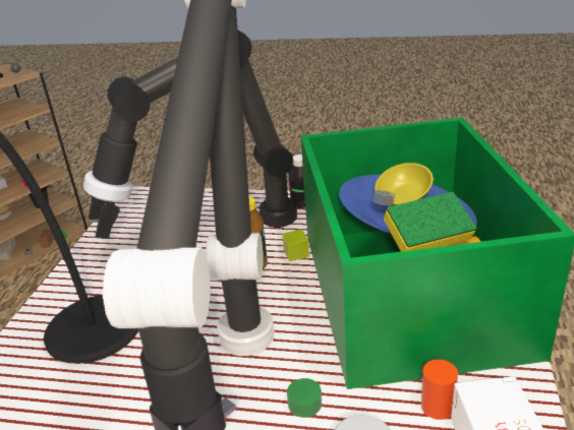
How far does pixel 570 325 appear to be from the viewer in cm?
208.3

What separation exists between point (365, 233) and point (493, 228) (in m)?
0.270

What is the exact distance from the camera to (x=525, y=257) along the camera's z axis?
0.765 meters

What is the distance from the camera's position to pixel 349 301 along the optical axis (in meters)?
0.770

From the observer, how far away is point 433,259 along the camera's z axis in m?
0.750

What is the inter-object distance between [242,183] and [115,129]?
0.303 meters

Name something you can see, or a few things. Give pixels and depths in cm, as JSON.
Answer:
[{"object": "sponge", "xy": [429, 223], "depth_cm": 87.3}, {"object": "bowl", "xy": [406, 182], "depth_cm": 105.7}, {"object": "cylinder", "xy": [304, 397], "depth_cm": 81.5}, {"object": "block", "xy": [295, 245], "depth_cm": 111.3}]

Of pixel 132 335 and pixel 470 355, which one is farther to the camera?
pixel 132 335

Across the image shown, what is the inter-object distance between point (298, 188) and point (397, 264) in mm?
544

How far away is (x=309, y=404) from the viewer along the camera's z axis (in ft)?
2.641

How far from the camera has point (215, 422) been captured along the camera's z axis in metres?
0.589

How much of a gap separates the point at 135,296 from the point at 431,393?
460 mm

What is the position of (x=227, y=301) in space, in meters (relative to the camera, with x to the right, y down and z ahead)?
(-0.089, 0.130, 0.899)

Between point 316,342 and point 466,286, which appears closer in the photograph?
point 466,286

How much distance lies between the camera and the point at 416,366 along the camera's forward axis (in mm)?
845

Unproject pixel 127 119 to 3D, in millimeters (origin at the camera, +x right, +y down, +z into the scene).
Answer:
(-264, -158, 994)

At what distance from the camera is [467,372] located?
2.832 feet

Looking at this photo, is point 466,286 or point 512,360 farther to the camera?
point 512,360
